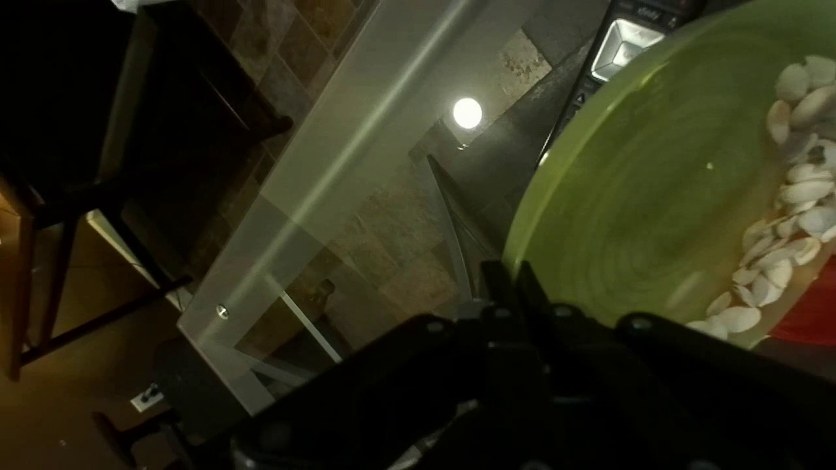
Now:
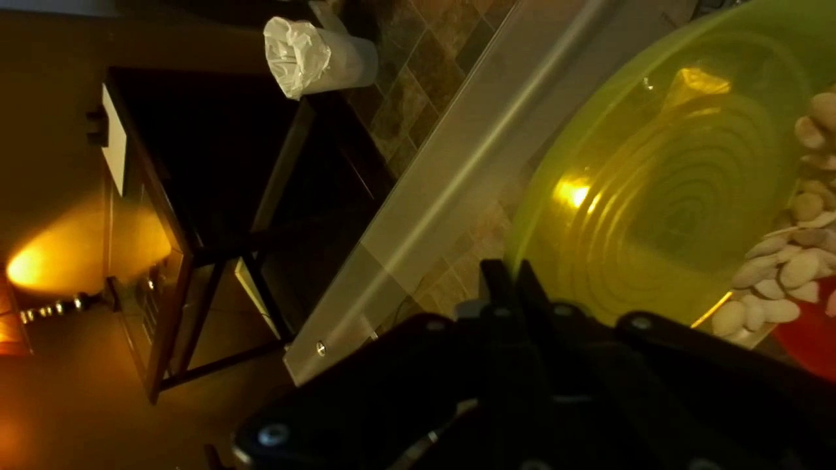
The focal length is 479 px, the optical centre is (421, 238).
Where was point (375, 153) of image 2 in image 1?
[241, 74]
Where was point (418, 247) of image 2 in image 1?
[328, 197]
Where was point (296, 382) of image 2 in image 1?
[198, 345]
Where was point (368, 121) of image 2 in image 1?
[227, 36]
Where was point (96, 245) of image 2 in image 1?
out of view
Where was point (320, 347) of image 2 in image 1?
[221, 310]
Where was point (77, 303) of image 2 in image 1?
out of view
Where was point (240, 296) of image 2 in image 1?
[101, 248]
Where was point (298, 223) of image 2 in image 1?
[163, 163]
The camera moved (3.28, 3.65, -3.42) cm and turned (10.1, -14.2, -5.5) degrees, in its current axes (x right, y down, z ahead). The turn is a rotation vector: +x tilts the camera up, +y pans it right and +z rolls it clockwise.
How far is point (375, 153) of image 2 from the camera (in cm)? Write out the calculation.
Match in image 1: (241, 74)
Lens distortion: small
With the camera's turn undone = (241, 74) rotated by (-10.1, 14.2, 5.5) degrees = (383, 161)
Parallax in x = 383 - 375 = 8 px, too small to triangulate
Estimated depth ~ 183.1 cm
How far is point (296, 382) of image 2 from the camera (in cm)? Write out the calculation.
Match in image 1: (198, 345)
Lens distortion: small
With the camera's turn undone = (198, 345) rotated by (-10.1, 14.2, 5.5) degrees = (310, 409)
Parallax in y = 409 - 382 = 27 px
Pixels from centre = 409 - 238 = 171 px
Depth = (focal length * move down - pixels from centre * move ahead) / parallax = (479 * 3.65 - 171 * (-3.42)) / 27 = (1748.35 - (-584.82)) / 27 = 2333.17 / 27 = 86.4 cm
